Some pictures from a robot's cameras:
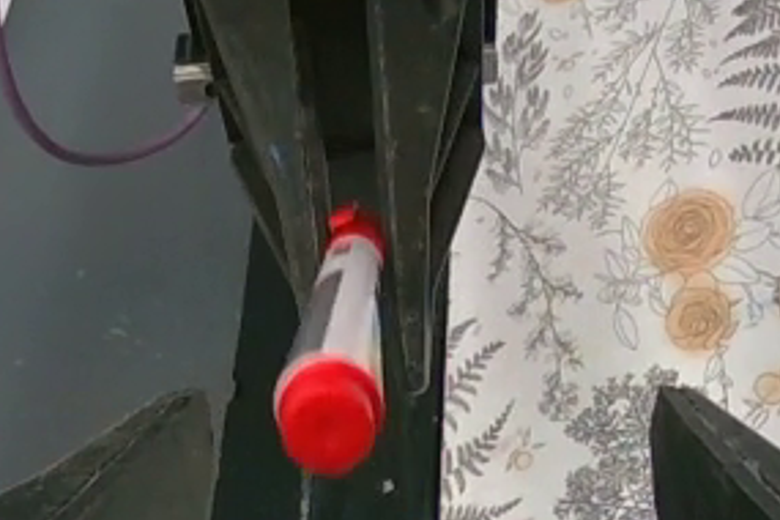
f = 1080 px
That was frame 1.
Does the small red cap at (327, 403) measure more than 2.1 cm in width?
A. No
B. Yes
A
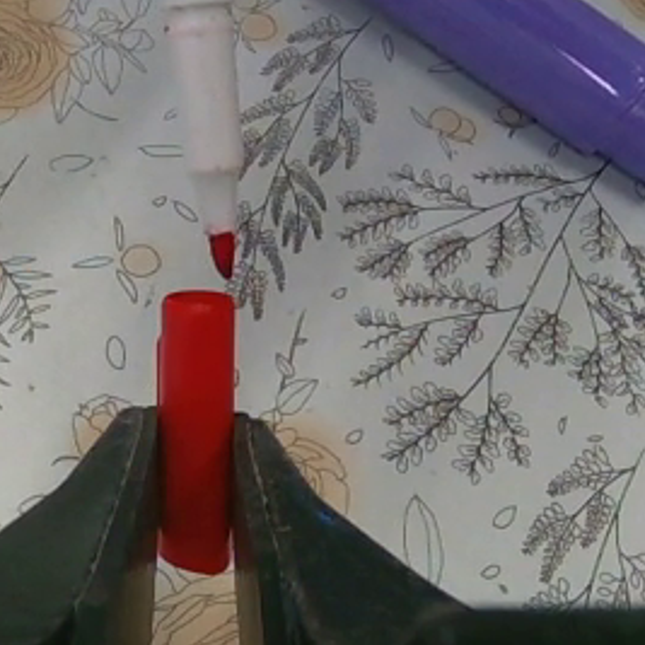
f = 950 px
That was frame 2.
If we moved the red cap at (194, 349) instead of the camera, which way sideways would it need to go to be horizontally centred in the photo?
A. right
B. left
A
